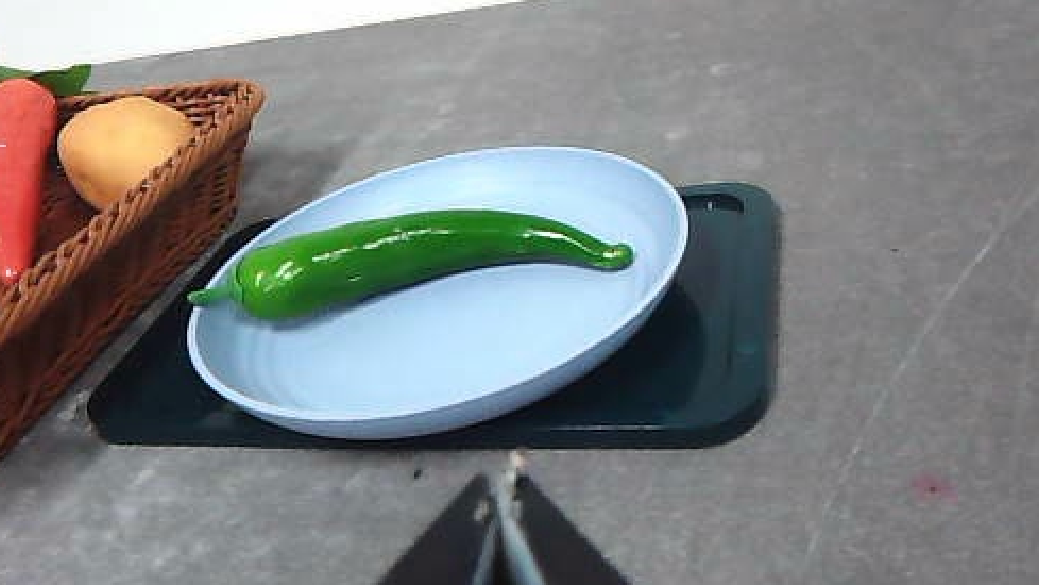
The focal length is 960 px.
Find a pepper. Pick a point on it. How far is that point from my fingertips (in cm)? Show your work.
Where the fingertips would meet: at (507, 544), depth ≈ 12.3 cm
Pepper: at (315, 273), depth ≈ 38.5 cm
Ahead = object depth − fingertip depth = 38.5 − 12.3 = 26.2 cm
Right of the fingertips ≈ -7.5 cm
Down from the fingertips ≈ -4.6 cm
Straight-line distance = √(ahead² + right² + down²) = √(26.2² + (-7.5)² + (-4.6)²) = 27.6 cm
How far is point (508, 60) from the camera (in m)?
0.633
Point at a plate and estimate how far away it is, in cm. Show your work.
Position in the image: (455, 349)
Edges: (197, 368), (687, 220)
Apparent size = √((687 − 197)² + (368 − 220)²) = 512 px
True size ≈ 18.9 cm
Distance = focal length × true size ÷ apparent size = 960 × 18.9 ÷ 512 = 35.4 cm
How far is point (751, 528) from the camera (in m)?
0.271
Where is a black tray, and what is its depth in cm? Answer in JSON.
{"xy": [691, 379], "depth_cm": 32.0}
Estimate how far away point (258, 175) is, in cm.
56.1
